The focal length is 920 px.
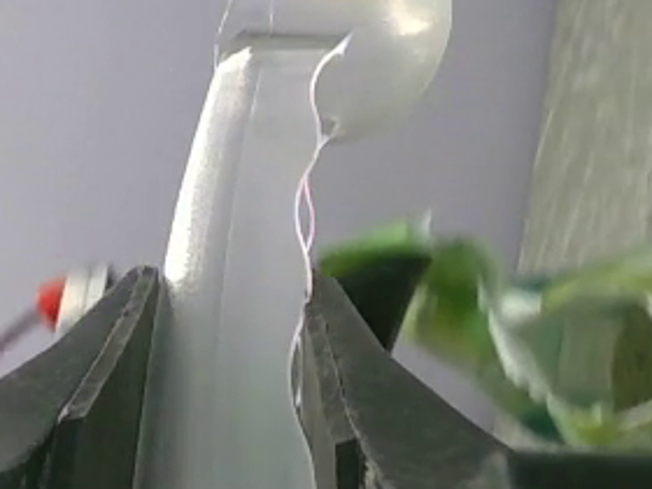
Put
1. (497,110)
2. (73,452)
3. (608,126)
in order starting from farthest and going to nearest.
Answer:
(497,110) > (608,126) > (73,452)

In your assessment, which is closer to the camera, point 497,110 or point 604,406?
point 604,406

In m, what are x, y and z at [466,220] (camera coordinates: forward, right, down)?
(0.971, 0.146, -0.027)

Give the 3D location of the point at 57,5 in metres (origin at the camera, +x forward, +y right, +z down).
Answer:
(0.914, -0.277, -0.246)

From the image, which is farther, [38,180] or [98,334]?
[38,180]

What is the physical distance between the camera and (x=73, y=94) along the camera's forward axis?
35.65 inches

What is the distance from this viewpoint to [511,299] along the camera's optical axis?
1.309ft

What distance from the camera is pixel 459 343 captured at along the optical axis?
445mm

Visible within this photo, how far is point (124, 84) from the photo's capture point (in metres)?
0.917

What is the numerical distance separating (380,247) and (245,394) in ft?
1.030

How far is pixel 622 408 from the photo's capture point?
401 millimetres

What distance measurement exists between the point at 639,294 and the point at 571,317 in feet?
0.093

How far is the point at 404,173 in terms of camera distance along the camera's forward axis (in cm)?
96.5

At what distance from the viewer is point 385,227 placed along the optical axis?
0.954 metres

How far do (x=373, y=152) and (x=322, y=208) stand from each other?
8.2cm

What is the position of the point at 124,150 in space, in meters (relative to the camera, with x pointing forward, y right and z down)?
(0.909, -0.203, -0.096)

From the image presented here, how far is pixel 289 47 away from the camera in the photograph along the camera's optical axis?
17.7cm

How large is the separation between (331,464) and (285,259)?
0.064m

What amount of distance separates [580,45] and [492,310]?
55.7cm

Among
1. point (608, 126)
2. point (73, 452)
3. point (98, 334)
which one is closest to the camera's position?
point (73, 452)

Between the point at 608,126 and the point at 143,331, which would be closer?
the point at 143,331

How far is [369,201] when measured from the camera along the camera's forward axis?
3.132ft

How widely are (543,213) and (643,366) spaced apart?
50.7 centimetres
